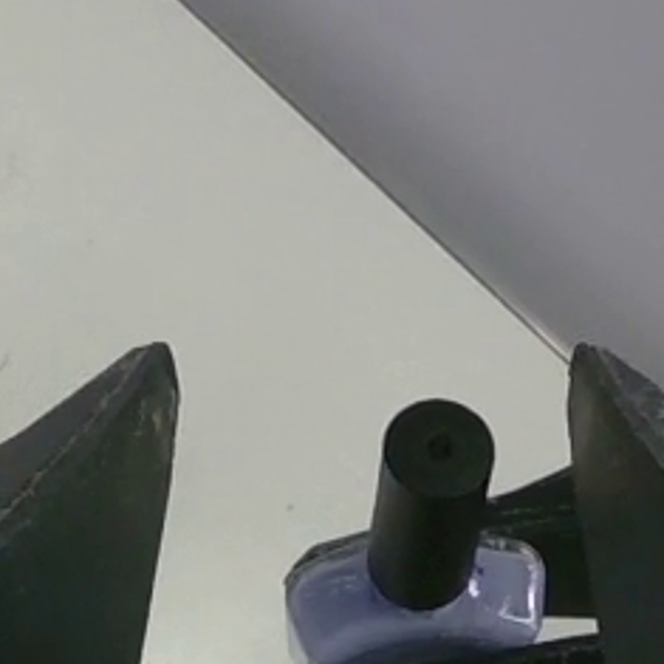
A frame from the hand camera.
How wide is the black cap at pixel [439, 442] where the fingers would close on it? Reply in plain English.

The width of the black cap at pixel [439, 442] is 0.014 m.

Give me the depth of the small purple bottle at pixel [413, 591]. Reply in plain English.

The estimated depth of the small purple bottle at pixel [413, 591] from the camera is 0.162 m.

